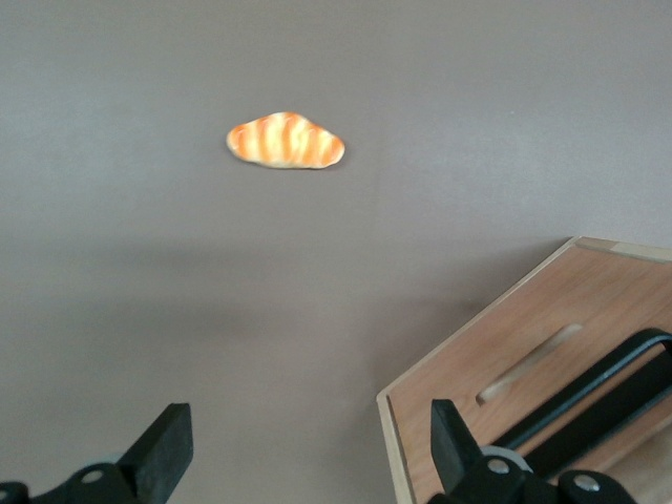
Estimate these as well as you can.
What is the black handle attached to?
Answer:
The wooden drawer or box
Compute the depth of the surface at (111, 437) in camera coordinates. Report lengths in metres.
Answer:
0.553m
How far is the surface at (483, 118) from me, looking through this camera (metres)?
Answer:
0.497m
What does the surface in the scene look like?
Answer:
It is a plain, smooth grey surface.
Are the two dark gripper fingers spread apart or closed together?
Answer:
The gripper fingers are spread apart.
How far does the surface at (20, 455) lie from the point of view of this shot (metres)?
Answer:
0.556m
